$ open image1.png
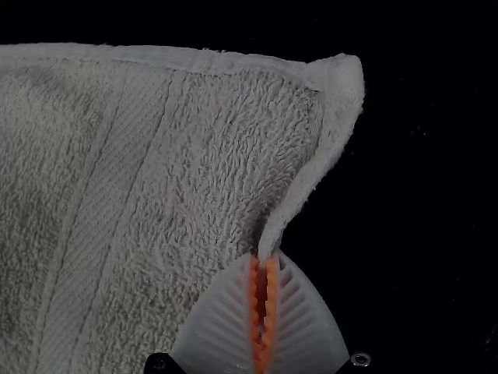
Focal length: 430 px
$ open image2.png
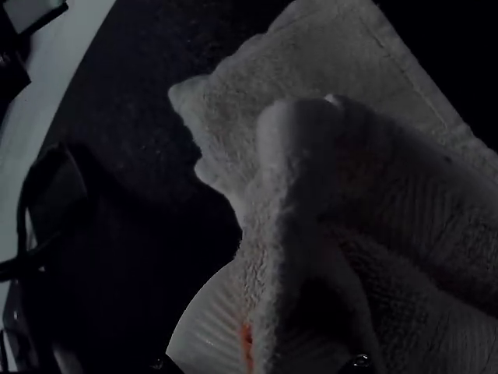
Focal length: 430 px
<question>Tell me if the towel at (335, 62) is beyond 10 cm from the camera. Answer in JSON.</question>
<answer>{"estimate": true}</answer>
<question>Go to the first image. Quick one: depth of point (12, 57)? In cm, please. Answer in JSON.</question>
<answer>{"estimate_cm": 15.3}</answer>
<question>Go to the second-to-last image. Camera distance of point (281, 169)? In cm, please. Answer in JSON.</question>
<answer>{"estimate_cm": 12.5}</answer>
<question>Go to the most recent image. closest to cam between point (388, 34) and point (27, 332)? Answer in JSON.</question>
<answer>{"estimate": "point (388, 34)"}</answer>
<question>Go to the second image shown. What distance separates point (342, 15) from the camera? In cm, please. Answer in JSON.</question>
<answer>{"estimate_cm": 16.8}</answer>
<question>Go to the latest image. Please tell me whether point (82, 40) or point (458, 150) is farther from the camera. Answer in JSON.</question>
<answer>{"estimate": "point (82, 40)"}</answer>
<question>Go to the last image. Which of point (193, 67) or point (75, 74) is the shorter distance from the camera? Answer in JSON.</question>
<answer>{"estimate": "point (193, 67)"}</answer>
